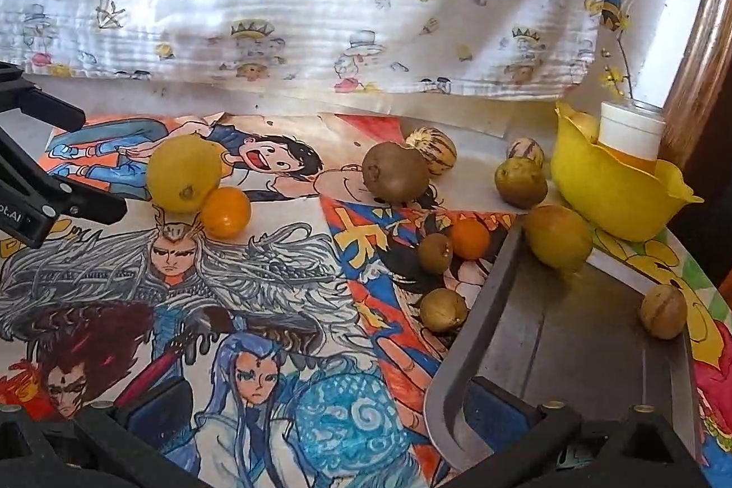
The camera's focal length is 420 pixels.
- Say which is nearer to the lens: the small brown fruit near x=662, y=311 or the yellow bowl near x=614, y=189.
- The small brown fruit is in front.
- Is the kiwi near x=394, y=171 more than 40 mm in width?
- Yes.
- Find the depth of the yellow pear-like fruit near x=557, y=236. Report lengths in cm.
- Roughly 30.8 cm from the viewpoint.
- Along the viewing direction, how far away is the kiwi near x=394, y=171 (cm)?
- It's 33.0 cm away.
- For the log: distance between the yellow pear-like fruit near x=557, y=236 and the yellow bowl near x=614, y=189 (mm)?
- Straight line: 140 mm.
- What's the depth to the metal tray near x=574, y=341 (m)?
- 0.268 m from the camera.
